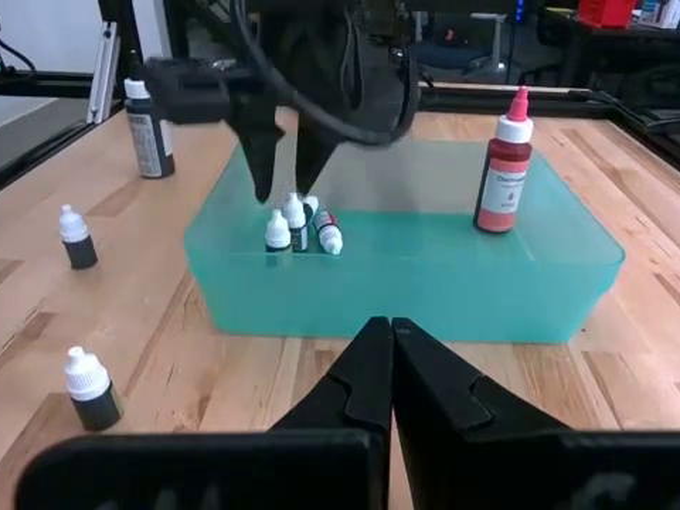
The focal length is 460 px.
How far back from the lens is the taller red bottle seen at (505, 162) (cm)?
36.2 centimetres.
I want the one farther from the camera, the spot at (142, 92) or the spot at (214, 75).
The spot at (142, 92).
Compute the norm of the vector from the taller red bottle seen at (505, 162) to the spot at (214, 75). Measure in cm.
22.7 centimetres.
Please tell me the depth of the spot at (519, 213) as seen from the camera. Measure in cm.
40.3 centimetres.
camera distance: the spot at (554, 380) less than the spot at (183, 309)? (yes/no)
Yes.
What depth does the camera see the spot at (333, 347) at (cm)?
28.5 centimetres.
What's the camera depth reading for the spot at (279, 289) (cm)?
26.4 centimetres.
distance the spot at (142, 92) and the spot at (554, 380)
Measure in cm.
40.7 centimetres.
